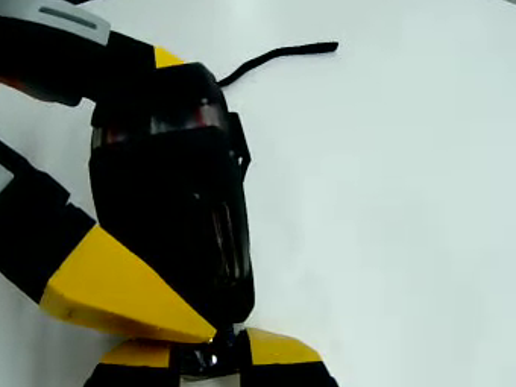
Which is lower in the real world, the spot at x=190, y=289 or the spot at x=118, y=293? The spot at x=190, y=289
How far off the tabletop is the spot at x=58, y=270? 7.8 cm
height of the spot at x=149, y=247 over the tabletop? 5.7 cm
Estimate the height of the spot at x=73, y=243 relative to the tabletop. 7.8 cm
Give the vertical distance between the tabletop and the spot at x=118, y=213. 6.5 cm
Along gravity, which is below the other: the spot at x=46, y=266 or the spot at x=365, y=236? The spot at x=365, y=236
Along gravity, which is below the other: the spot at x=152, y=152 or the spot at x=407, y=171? The spot at x=407, y=171
